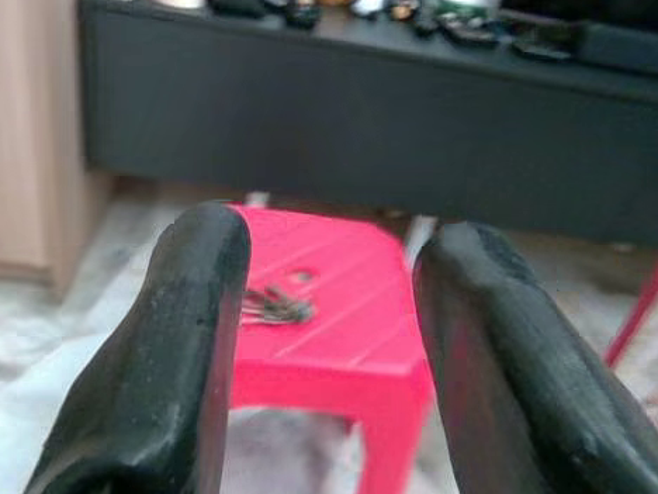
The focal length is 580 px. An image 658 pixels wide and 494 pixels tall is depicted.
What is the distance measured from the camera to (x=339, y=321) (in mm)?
588

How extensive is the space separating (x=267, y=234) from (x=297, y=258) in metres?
0.053

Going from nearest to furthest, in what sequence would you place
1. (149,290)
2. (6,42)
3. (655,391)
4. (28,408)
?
1. (149,290)
2. (655,391)
3. (6,42)
4. (28,408)

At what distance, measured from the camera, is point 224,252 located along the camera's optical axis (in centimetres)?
8.5

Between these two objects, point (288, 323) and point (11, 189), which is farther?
point (11, 189)

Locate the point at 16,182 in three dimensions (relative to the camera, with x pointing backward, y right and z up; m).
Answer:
(-0.945, -0.533, 0.111)

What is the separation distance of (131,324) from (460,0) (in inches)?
56.29

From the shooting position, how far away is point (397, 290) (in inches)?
25.59

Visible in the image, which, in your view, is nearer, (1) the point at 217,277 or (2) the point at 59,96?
(1) the point at 217,277

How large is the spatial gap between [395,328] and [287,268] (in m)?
0.139

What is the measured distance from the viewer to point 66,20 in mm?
909

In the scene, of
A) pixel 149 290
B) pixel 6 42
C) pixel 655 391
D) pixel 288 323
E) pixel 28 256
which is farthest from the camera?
pixel 28 256

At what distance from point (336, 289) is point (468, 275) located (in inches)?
21.66

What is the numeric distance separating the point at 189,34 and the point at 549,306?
3.341 feet

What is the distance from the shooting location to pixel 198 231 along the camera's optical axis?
89 millimetres

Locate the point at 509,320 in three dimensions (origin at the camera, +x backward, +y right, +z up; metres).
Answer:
(-0.072, 0.022, -0.009)

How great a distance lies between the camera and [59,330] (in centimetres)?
106.4

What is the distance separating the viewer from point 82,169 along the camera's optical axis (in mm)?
1116

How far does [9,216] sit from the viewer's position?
983 mm

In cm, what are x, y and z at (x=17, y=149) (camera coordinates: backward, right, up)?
(-91.0, -51.3, 16.0)

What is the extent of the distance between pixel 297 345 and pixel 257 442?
0.486m

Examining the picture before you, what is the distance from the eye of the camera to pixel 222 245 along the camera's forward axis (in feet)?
0.282
